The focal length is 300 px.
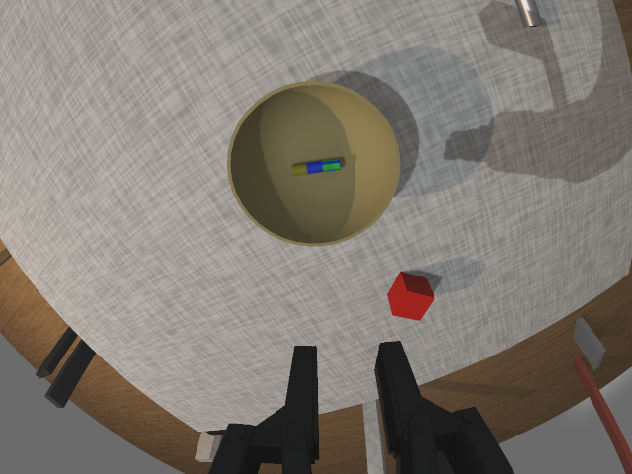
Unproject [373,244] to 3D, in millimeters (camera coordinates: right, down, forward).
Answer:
(62, 8, 322)

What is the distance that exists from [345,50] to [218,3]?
12.4cm

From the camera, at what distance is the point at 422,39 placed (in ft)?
0.72

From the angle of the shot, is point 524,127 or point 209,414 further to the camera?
point 209,414

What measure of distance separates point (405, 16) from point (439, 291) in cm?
30.9

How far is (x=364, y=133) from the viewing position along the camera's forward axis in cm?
25.0

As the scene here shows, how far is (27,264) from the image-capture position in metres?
0.36

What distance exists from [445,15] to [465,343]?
42.7 centimetres

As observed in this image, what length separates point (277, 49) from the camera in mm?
229

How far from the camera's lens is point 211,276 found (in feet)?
1.15

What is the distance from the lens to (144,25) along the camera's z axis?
20.9 cm

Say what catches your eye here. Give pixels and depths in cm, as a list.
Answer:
- bowl [307, 138]: 26.5 cm
- cube [410, 296]: 31.0 cm
- battery [316, 167]: 26.8 cm

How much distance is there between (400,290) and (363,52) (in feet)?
0.80

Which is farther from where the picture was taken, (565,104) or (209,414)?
(209,414)

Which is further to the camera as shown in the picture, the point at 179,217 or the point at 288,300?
the point at 288,300

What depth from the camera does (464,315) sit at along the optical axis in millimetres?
374

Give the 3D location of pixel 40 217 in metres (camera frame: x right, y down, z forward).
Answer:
(-0.403, -0.028, 0.314)

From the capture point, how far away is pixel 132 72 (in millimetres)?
233
